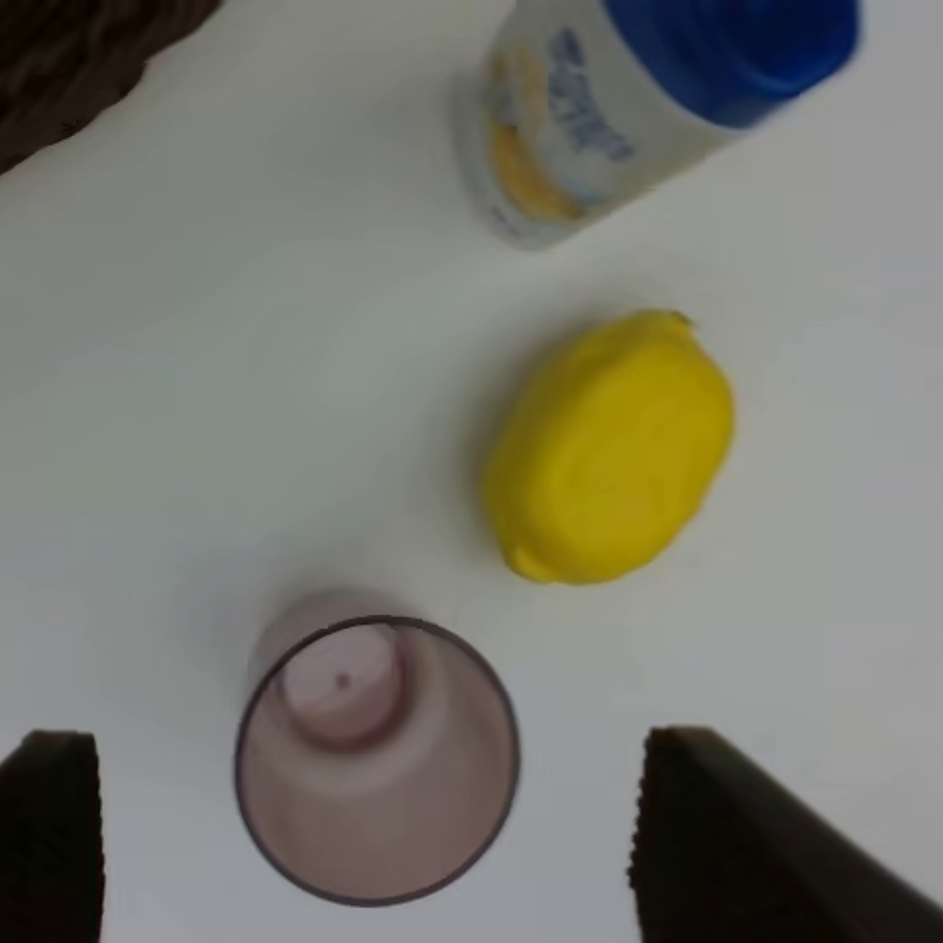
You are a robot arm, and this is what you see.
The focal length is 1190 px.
If I drag the lemon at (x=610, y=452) straight away from the translucent pinkish plastic tumbler, which way does it move in the image, left or right?
Answer:
Right
Tap the lemon on its side farthest from the translucent pinkish plastic tumbler. Does it scoot left or right as the camera sees it?
Answer:
Left
